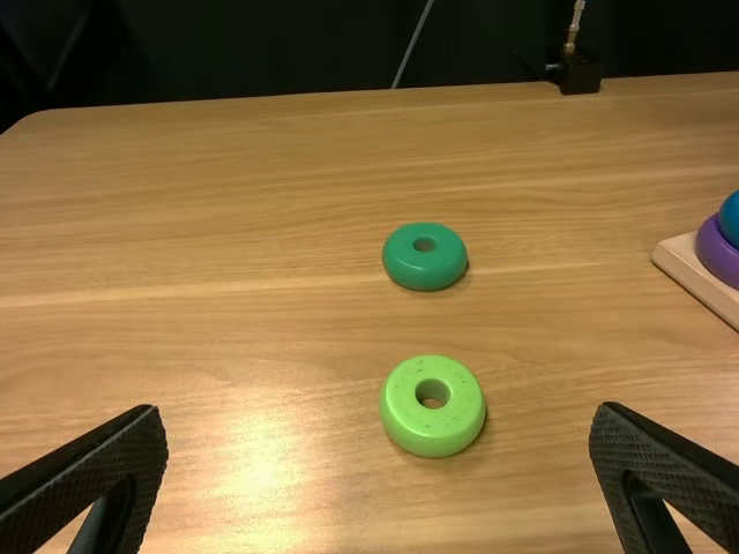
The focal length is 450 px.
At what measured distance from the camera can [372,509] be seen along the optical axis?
0.658 ft

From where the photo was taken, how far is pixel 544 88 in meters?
0.564

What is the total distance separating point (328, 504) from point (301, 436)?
3.7cm

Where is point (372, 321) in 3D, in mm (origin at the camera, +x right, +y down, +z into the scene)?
(-1, 29, 285)

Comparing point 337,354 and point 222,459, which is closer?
point 222,459

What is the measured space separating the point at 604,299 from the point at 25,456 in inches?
13.37

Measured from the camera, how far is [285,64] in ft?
1.992

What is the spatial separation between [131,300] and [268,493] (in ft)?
0.572

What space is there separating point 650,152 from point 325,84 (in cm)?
41.4

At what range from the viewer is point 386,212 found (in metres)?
0.372

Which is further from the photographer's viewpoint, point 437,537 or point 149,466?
point 437,537

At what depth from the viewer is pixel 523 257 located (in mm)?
325

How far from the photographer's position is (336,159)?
44.4 cm

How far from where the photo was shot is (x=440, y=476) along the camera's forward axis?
21.0 cm

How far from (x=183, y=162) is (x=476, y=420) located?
1.268 feet

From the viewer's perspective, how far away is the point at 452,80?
63.0cm

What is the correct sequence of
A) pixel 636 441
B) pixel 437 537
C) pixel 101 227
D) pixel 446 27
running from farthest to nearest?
1. pixel 446 27
2. pixel 101 227
3. pixel 437 537
4. pixel 636 441

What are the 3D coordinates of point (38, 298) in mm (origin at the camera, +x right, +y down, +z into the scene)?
(-234, 16, 312)

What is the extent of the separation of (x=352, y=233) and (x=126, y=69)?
1.545 ft

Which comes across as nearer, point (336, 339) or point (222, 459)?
point (222, 459)

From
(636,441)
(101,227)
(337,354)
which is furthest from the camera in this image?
(101,227)

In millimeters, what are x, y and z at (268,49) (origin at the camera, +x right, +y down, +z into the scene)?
(-139, -300, 595)

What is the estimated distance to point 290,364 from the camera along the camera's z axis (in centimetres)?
26.2
